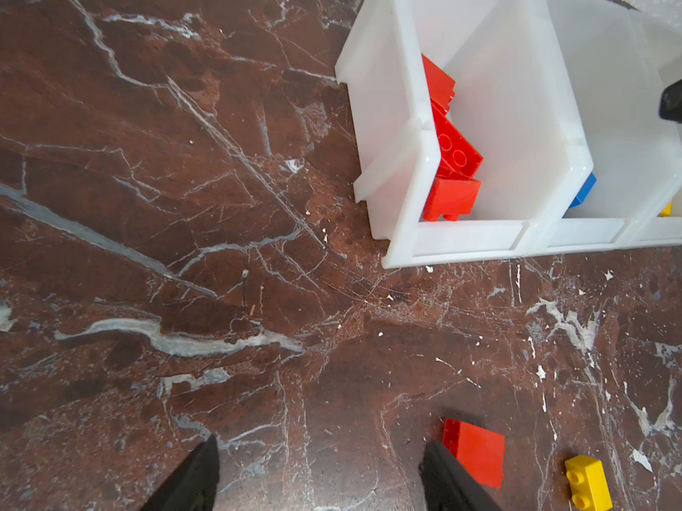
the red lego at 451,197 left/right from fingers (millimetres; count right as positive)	79
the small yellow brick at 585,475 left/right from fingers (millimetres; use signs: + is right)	201
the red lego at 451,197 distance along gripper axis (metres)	0.123
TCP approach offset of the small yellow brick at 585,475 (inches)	3.4
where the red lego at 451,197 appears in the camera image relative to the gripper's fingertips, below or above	above
